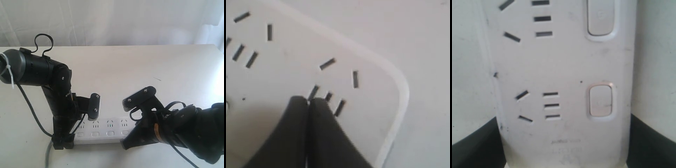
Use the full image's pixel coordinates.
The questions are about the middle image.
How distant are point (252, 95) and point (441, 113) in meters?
0.085

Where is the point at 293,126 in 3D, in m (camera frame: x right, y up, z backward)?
(-0.015, -0.014, -0.105)

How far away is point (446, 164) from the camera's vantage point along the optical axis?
0.487 ft

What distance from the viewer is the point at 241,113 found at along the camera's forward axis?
130 mm

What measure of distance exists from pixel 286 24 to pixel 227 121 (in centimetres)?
4.8

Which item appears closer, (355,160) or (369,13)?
(355,160)

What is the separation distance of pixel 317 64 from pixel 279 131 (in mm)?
44

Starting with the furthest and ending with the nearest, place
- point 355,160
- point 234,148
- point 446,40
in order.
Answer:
1. point 446,40
2. point 234,148
3. point 355,160

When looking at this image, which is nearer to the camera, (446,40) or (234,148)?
(234,148)

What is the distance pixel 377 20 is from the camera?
153 millimetres

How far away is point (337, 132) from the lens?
0.105 metres

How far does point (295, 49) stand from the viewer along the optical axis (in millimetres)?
137

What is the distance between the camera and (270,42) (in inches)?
5.35

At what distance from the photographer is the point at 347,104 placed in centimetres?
13.8

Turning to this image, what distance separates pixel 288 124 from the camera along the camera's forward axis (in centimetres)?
10.6

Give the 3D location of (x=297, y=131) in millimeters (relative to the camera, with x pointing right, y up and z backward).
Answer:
(-13, -15, -103)
